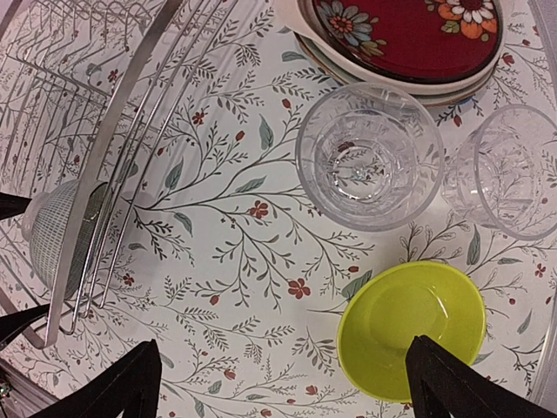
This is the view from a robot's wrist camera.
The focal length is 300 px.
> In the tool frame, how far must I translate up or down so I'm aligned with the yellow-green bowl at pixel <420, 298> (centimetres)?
7.3 cm down
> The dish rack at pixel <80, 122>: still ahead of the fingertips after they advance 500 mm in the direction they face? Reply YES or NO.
NO
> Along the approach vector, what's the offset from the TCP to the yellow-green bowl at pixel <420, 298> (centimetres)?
approx. 10.3 cm
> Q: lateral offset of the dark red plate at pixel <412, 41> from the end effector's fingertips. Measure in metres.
0.102 m to the right
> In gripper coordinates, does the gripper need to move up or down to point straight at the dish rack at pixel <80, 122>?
up
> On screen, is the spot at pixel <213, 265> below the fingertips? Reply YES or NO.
NO
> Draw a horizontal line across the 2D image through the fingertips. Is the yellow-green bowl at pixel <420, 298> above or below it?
above
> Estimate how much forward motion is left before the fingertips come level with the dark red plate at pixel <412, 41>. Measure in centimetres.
approx. 16.3 cm
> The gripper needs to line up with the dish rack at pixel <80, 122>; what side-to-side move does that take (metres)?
0.246 m to the left
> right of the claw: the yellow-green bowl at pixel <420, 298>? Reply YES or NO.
YES
